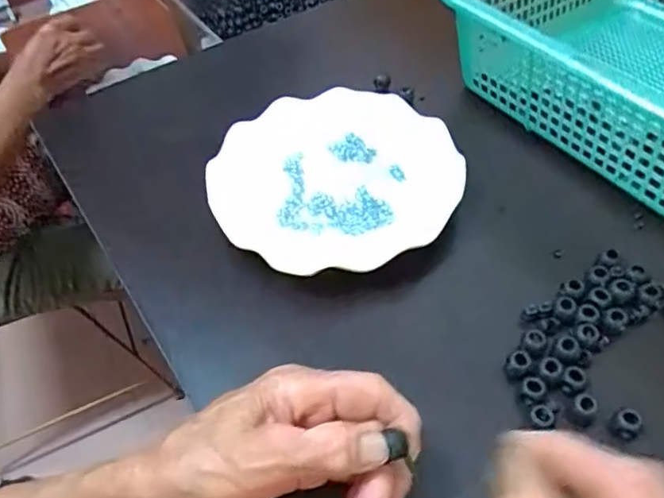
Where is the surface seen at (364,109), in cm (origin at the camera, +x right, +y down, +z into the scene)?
(2.6, -11.3, 46.4)

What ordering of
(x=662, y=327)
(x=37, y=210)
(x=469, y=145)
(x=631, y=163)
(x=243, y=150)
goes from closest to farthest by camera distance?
(x=662, y=327) → (x=631, y=163) → (x=243, y=150) → (x=469, y=145) → (x=37, y=210)

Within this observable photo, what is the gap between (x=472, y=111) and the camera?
546 millimetres

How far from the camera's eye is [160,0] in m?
1.02

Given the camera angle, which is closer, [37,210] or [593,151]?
[593,151]

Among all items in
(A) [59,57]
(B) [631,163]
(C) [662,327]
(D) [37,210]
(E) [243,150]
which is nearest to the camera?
(C) [662,327]

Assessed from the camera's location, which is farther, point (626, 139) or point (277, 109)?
point (277, 109)

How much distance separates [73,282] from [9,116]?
0.24 metres

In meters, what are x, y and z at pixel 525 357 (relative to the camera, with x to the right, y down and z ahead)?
(0.113, 0.063, 0.332)

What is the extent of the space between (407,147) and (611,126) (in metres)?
0.14

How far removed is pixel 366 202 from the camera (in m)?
0.41

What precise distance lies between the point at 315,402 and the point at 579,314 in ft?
0.58

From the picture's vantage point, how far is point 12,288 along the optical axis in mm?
803

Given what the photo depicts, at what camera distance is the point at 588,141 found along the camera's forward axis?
0.41 m

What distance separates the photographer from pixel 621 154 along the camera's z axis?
396 millimetres

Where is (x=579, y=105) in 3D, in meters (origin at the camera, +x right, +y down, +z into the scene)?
(0.173, -0.101, 0.396)

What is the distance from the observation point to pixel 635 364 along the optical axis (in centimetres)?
33.7

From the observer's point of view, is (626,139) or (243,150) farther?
(243,150)

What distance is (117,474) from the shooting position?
27.5cm

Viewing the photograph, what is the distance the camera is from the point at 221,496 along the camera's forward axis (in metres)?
0.25

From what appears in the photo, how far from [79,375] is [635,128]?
101.7cm

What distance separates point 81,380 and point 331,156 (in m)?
0.83

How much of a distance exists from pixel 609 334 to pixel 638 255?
63 millimetres
